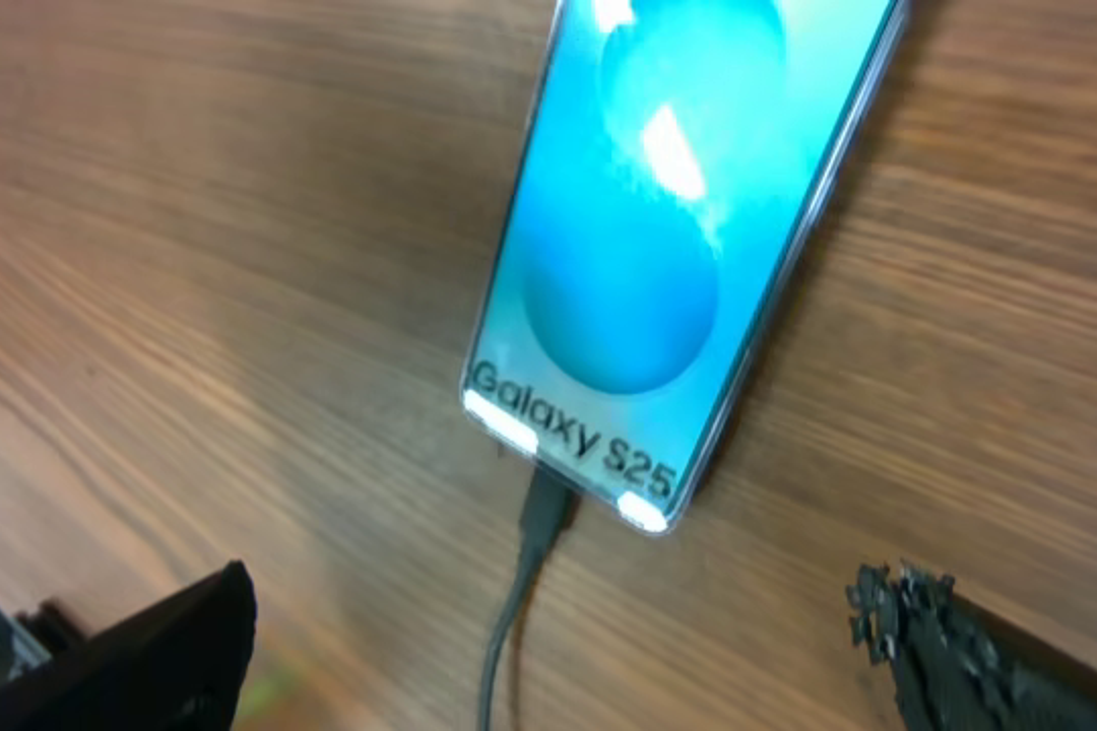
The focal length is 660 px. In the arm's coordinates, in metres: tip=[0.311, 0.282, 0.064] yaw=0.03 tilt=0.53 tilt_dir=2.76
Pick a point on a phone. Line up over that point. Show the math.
Phone: pixel (703, 98)
Where the gripper would land: (710, 458)
Error right in the picture ≈ -0.006 m
Error up in the picture ≈ 0.079 m
Picture right, in the arm's axes = (cos(yaw), sin(yaw)) = (cos(0.03), sin(0.03)) = (1.000, 0.030)
Picture up, in the arm's axes = (-sin(yaw), cos(yaw)) = (-0.030, 1.000)
Move = error right × picture right + error up × picture up = -0.006 × (1.000, 0.030) + 0.079 × (-0.030, 1.000) = (-0.008, 0.079) m
Target = tip + move = (0.311, 0.282) + (-0.008, 0.079) = (0.303, 0.361) m
Length of the move = √((-0.008)² + 0.079²) = 0.079 m
Lined up already (within 0.02 m)? 0.079 ≥ 0.02, so no
